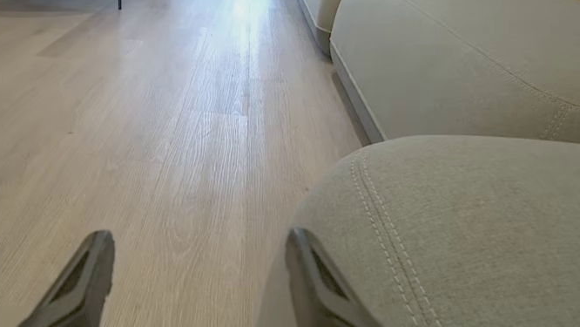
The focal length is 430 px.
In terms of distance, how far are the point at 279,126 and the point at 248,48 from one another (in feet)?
2.295

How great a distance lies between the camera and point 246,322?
59.2cm

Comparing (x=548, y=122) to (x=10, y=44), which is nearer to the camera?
(x=548, y=122)

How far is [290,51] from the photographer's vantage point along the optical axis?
175.8 centimetres

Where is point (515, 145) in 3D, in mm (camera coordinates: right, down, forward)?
(156, -13, 345)

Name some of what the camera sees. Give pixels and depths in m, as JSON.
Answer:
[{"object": "seat", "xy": [554, 278], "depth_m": 0.221}]

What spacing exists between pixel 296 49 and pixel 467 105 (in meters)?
1.221

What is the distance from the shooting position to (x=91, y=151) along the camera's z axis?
89.7 centimetres

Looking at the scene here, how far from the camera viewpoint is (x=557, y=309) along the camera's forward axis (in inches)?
8.06

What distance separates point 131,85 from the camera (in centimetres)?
125.2

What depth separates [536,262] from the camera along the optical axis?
0.756ft

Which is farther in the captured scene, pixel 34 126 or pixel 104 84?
pixel 104 84

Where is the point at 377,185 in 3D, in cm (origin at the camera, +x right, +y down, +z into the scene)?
(5.6, 1.5, 30.8)

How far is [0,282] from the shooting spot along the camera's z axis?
0.551 m

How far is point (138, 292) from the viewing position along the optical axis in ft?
1.949

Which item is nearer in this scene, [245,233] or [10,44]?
[245,233]

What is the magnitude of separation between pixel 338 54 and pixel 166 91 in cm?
53.7

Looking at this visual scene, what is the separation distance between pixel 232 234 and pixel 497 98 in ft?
1.413
